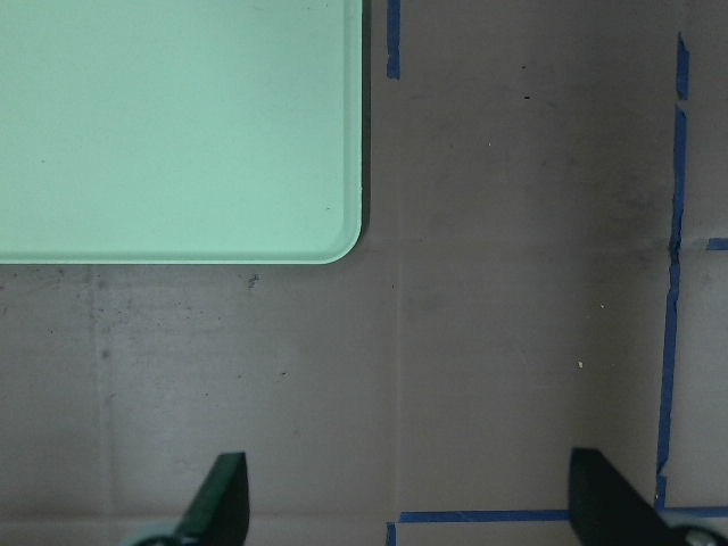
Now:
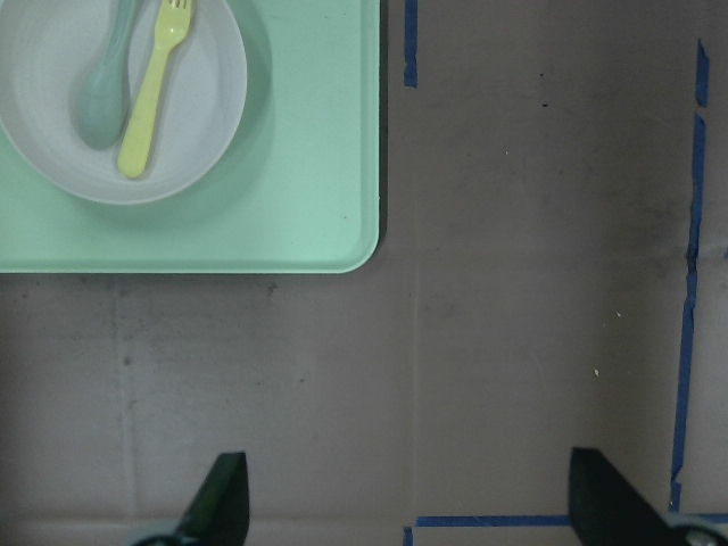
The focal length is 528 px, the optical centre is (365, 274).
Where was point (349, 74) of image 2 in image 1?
[332, 64]
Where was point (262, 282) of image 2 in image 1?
[243, 274]
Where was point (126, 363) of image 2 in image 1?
[104, 356]
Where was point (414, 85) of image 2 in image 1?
[397, 77]
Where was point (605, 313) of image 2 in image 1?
[589, 305]
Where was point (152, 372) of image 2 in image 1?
[131, 366]
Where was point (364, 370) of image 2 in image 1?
[347, 363]
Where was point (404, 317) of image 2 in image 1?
[387, 310]
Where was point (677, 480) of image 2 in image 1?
[662, 473]
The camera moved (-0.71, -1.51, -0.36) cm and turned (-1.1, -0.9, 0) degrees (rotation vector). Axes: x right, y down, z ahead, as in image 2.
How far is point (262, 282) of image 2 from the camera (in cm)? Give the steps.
Match in image 1: (243, 274)
Lens distortion: small
Without the rotation = (243, 274) rotated by (1.1, 0.9, 0) degrees = (252, 264)
Shift in y = 264 - 282 = -18 px
Pixels from centre = 264 - 274 = -10 px
Depth = (focal length * move down - pixels from centre * move ahead) / shift = (528 * (-1.51) - (-10) * (-0.36)) / (-18) = (-797.28 - 3.6) / (-18) = -800.88 / (-18) = 44.5 cm
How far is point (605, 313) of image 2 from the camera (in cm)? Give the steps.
Match in image 1: (589, 305)
Lens distortion: small
Without the rotation = (589, 305) rotated by (1.1, 0.9, 0) degrees = (599, 295)
Shift in y = 295 - 313 = -18 px
Pixels from centre = 295 - 274 = 21 px
Depth = (focal length * move down - pixels from centre * move ahead) / shift = (528 * (-1.51) - 21 * (-0.36)) / (-18) = (-797.28 - (-7.56)) / (-18) = -789.72 / (-18) = 43.9 cm
